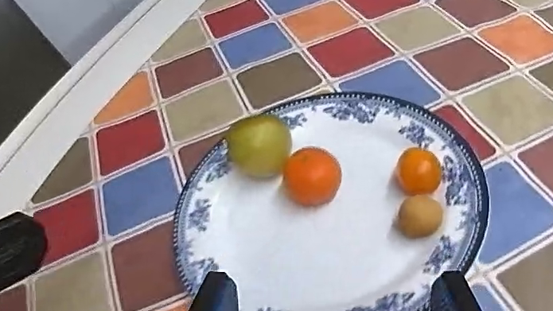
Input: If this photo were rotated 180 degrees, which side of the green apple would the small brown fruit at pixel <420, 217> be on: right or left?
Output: left
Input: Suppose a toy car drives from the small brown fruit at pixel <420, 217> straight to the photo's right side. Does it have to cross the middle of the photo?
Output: no
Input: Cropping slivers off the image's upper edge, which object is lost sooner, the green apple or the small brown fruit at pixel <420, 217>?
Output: the green apple
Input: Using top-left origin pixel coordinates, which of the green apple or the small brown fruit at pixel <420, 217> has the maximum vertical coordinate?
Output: the small brown fruit
